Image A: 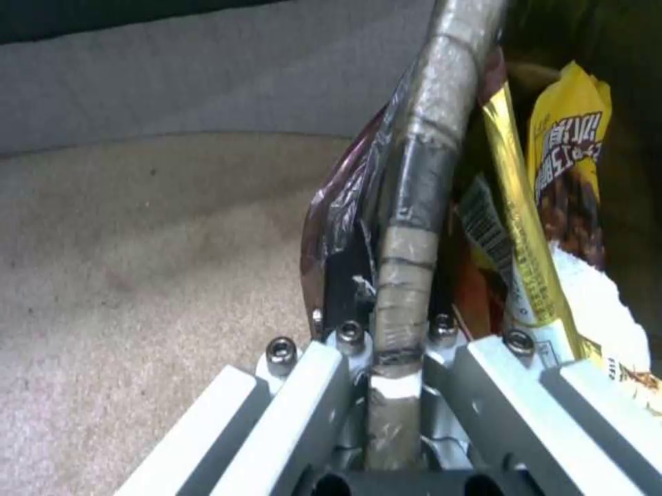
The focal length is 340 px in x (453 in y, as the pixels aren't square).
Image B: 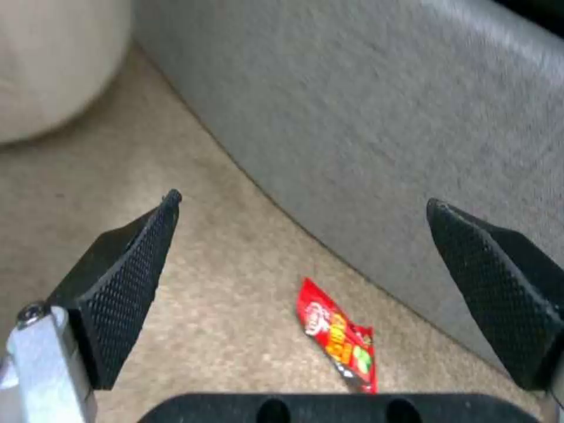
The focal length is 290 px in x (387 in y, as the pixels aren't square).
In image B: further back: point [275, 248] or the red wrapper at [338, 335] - Point [275, 248].
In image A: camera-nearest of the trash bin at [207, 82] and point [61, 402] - Point [61, 402].
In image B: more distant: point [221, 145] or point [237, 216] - Point [221, 145].
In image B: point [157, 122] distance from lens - 33.3 cm.
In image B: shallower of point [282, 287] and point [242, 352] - Point [242, 352].
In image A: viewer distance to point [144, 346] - 35.6 cm.
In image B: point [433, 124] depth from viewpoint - 19.7 cm.
